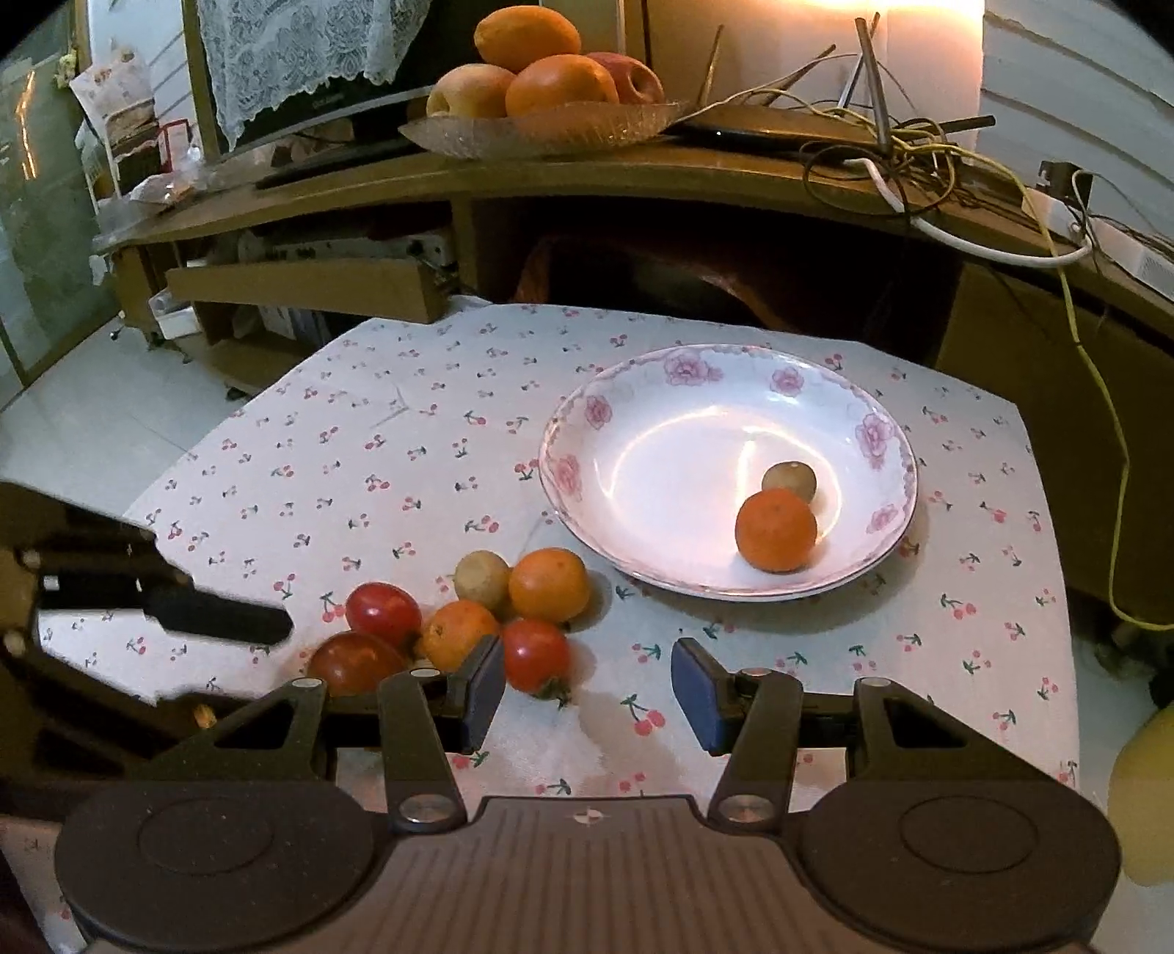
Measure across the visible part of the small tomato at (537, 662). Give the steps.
Physical size ≈ 2.8 cm
Edges: (532, 619), (541, 693)
Apparent size = √((541 - 532)² + (693 - 619)²) = 75 px
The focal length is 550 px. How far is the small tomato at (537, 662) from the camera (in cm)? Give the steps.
Distance from the camera = focal length × physical size / apparent size = 550 × 2.8 / 75 = 20.5 cm
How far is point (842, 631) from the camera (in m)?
0.206
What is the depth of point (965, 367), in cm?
31.7
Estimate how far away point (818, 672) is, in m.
0.194
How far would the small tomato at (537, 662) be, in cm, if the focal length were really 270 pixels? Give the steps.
Distance from the camera = focal length × physical size / apparent size = 270 × 2.8 / 75 = 10.1 cm
